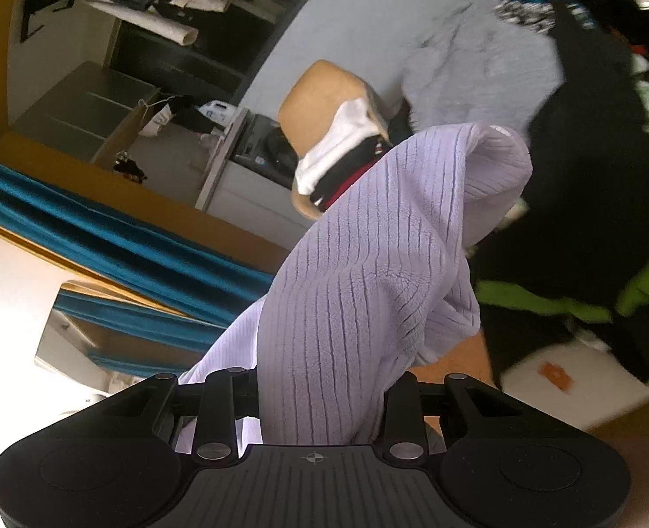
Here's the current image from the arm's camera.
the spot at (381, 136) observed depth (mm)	1136
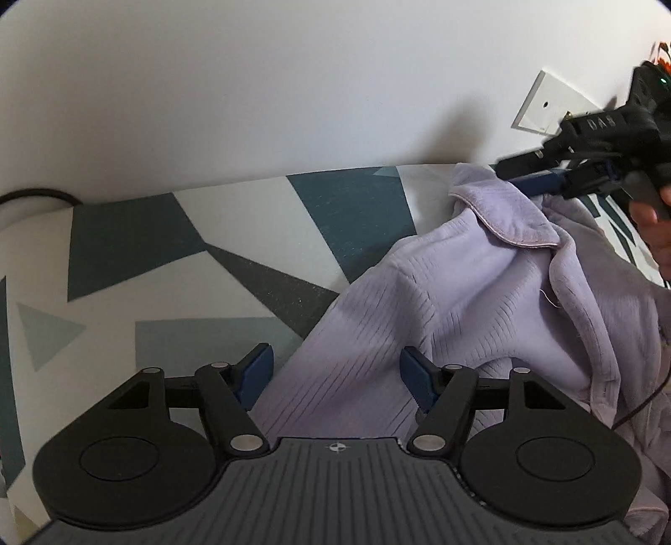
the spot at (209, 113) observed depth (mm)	165
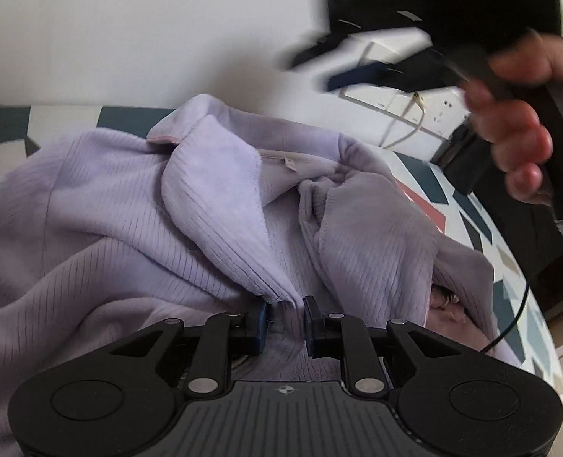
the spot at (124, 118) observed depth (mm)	252
